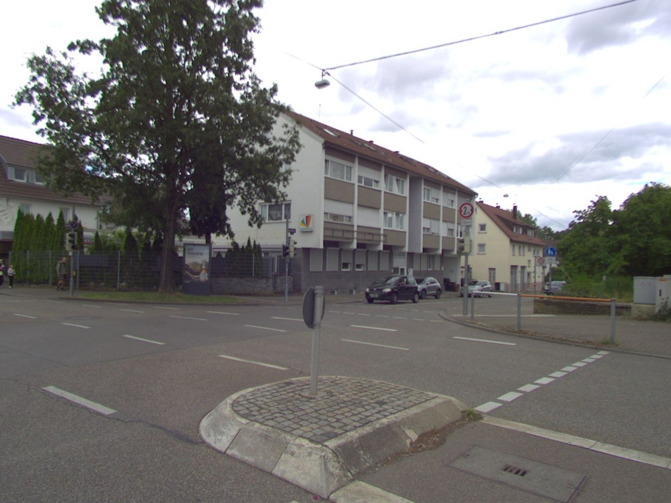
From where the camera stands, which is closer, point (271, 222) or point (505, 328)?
point (505, 328)

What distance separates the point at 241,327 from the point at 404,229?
2981 centimetres

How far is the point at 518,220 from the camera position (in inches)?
3060

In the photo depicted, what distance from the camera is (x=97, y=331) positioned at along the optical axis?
10131mm

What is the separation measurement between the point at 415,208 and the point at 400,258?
4.71 meters

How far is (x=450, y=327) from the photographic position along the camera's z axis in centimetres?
1397

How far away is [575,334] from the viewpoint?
12067 millimetres

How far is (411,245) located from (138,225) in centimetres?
2716

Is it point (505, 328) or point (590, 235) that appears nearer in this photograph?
point (505, 328)

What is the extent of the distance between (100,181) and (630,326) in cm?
2269

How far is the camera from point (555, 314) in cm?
1737

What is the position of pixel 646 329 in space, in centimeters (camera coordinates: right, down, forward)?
(802, 197, 1269)

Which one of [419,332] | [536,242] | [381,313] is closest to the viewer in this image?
[419,332]

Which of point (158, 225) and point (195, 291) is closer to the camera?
point (158, 225)

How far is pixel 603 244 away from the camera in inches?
921

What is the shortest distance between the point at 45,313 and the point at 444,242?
125ft

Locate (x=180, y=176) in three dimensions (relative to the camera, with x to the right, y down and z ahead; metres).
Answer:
(-6.79, -3.20, 19.69)

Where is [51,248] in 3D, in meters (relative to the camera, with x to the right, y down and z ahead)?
(-16.65, -0.14, 25.71)

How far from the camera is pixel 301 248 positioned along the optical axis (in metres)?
30.6

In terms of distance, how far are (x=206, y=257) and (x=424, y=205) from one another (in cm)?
2539

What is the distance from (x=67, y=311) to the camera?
49.2ft

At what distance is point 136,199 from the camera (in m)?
21.1

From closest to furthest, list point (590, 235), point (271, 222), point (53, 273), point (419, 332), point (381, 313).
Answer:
1. point (419, 332)
2. point (381, 313)
3. point (53, 273)
4. point (590, 235)
5. point (271, 222)
